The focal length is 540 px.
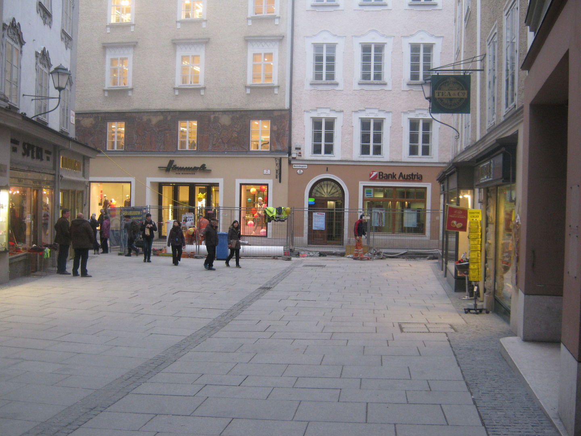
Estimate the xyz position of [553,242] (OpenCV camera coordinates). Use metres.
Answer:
(3.36, 0.32, 6.89)

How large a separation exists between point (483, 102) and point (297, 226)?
12.9 m

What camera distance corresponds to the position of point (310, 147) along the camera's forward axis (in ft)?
85.9

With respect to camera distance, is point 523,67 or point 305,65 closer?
point 523,67

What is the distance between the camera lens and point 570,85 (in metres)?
4.50

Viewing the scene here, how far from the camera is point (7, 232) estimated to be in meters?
12.4

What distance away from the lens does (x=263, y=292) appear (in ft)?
40.6

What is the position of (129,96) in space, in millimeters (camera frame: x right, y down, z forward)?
(-8131, -6132, 27297)

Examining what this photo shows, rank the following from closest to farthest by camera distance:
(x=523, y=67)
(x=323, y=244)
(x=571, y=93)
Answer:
1. (x=571, y=93)
2. (x=523, y=67)
3. (x=323, y=244)

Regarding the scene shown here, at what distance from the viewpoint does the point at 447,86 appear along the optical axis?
1253 cm

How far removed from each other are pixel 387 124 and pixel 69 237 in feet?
54.4

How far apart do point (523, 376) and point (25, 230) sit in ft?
40.8

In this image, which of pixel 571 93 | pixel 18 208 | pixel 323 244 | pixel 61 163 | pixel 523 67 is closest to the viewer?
pixel 571 93

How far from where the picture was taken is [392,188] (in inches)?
1027

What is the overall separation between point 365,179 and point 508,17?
1634 centimetres

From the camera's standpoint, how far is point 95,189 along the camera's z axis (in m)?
27.8

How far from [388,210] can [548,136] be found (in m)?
16.5

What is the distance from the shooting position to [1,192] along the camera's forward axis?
1206cm

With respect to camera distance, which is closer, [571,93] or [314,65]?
[571,93]

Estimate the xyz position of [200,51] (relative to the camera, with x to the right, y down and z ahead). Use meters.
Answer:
(-4.46, -8.29, 26.81)

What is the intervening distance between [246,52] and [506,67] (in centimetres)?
1838

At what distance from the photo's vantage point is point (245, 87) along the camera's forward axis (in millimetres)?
26266

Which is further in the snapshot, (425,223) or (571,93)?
(425,223)
